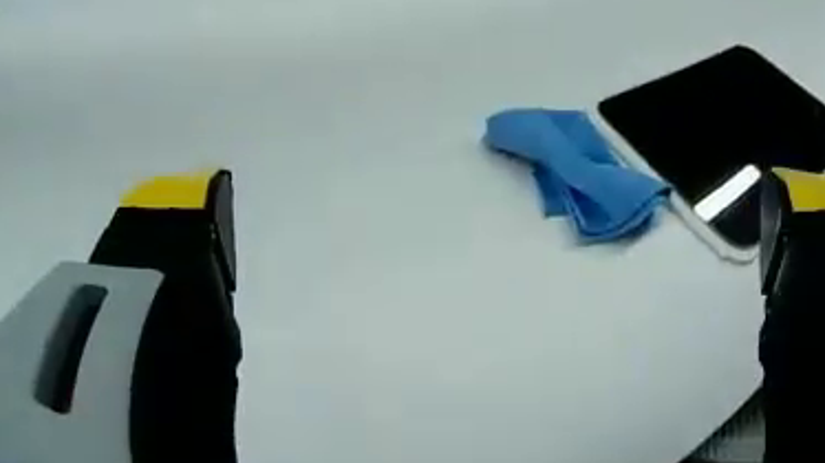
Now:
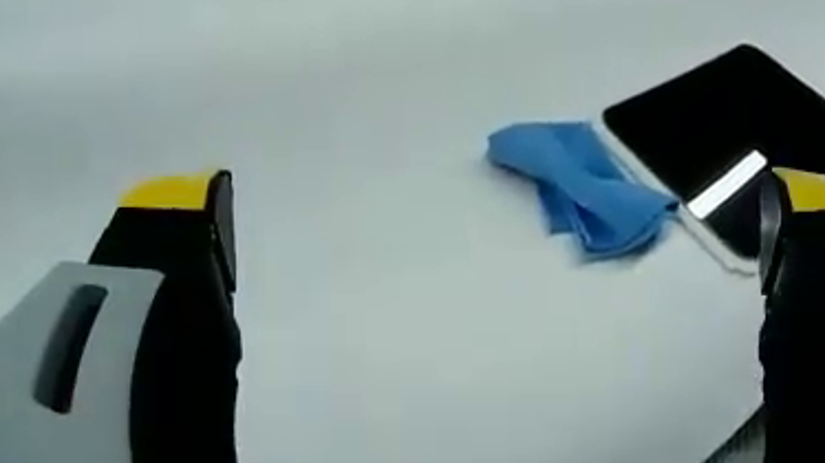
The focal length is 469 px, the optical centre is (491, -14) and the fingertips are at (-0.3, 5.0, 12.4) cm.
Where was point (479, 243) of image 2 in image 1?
[475, 225]
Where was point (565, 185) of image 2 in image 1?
[560, 169]
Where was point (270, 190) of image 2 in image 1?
[268, 174]
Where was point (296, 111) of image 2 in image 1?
[296, 98]
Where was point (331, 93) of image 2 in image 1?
[332, 81]
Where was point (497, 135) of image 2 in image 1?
[495, 118]
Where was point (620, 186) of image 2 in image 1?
[614, 170]
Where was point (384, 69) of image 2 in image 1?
[385, 58]
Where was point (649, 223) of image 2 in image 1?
[642, 207]
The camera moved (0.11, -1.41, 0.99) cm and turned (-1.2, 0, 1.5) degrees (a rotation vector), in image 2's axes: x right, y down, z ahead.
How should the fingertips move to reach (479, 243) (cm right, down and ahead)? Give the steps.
Same point in image 1: (475, 225)
Lens distortion: too large to triangulate
Estimated depth ≈ 23.6 cm
Right of the camera ≈ -0.7 cm
Down from the camera ≈ 14.6 cm
From the fingertips = (right, down, depth) - fingertips = (-0.7, 14.6, 23.6) - (-0.3, 5.0, 12.4) = (-0.4, 9.6, 11.2) cm
Between the fingers? no
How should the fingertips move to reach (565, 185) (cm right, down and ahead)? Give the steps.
Same point in image 1: (560, 169)
Lens distortion: too large to triangulate
Estimated depth ≈ 25.2 cm
Right of the camera ≈ 4.3 cm
Down from the camera ≈ 11.6 cm
From the fingertips = (right, down, depth) - fingertips = (4.3, 11.6, 25.2) - (-0.3, 5.0, 12.4) = (4.6, 6.6, 12.8) cm
Between the fingers? no
